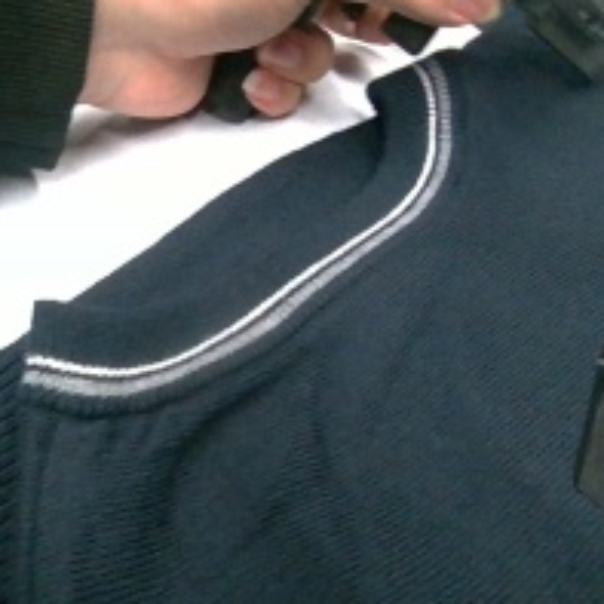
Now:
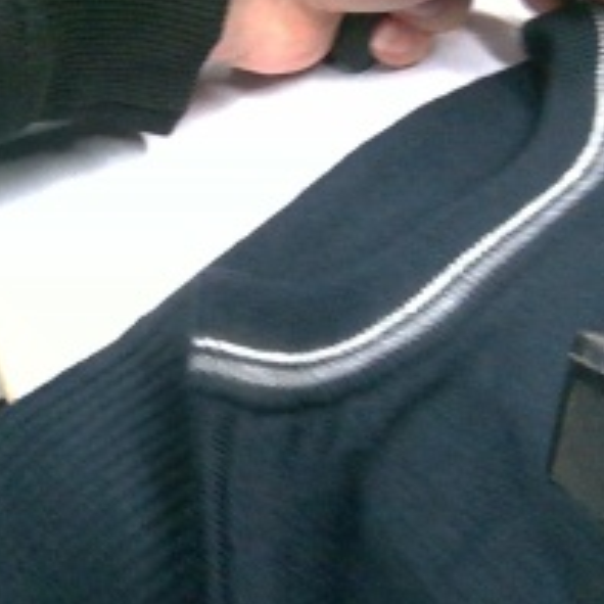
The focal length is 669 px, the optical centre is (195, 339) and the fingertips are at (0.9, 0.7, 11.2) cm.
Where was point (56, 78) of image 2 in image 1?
out of view
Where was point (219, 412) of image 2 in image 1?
[41, 418]
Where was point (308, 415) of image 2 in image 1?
[124, 419]
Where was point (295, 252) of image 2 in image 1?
[147, 286]
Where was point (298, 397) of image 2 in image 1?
[115, 404]
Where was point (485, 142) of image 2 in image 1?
[328, 187]
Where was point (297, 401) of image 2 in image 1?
[114, 408]
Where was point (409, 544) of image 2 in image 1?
[210, 527]
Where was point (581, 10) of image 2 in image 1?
[414, 72]
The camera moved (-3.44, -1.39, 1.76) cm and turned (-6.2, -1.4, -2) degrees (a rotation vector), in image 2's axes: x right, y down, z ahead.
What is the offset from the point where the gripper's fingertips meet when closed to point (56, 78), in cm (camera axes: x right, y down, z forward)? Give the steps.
In image 1: out of view, so can't triangulate
Estimated depth ~ 18.2 cm
Right of the camera = (x - centre x) * depth / focal length = (56 - 195) * 18.2 / 669 = -3.8 cm
Down from the camera = (y - centre y) * depth / focal length = (78 - 339) * 18.2 / 669 = -7.1 cm
Offset = (right, down, depth) - fingertips = (-3.8, -7.1, 18.2) - (0.9, 0.7, 11.2) = (-4.7, -7.8, 7.0) cm
Between the fingers? no
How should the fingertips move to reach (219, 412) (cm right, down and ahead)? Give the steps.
In image 1: (41, 418)
Lens distortion: small
Without the rotation = (41, 418) rotated by (6.2, 1.4, 2) degrees = (58, 340)
Parallax in x = 58 - 219 = -161 px
Pixels from centre = 58 - 195 = -137 px
Depth = (focal length * move right - pixels from centre * move ahead) / parallax = (669 * (-3.44) - (-137) * 1.76) / (-161) = (-2301.36 - (-241.12)) / (-161) = -2060.24 / (-161) = 12.8 cm
Right of the camera = (x - centre x) * depth / focal length = (219 - 195) * 12.8 / 669 = 0.5 cm
Down from the camera = (y - centre y) * depth / focal length = (412 - 339) * 12.8 / 669 = 1.4 cm
Offset = (right, down, depth) - fingertips = (0.5, 1.4, 12.8) - (0.9, 0.7, 11.2) = (-0.4, 0.7, 1.6) cm
Between the fingers? maybe
